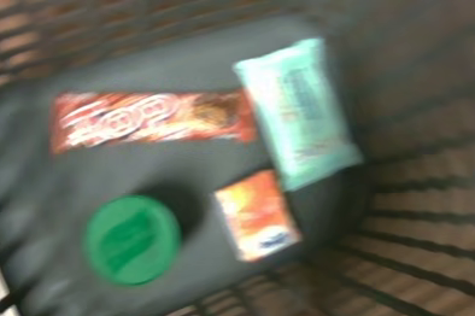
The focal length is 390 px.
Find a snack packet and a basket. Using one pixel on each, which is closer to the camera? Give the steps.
Snack packet: at (315, 151), depth ~ 38.6 cm
Basket: at (470, 252), depth ~ 27.4 cm
Comparison: 27.4 < 38.6
Closer to the camera: basket
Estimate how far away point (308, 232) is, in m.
0.39
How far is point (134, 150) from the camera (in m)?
0.36
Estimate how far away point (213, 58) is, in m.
0.38
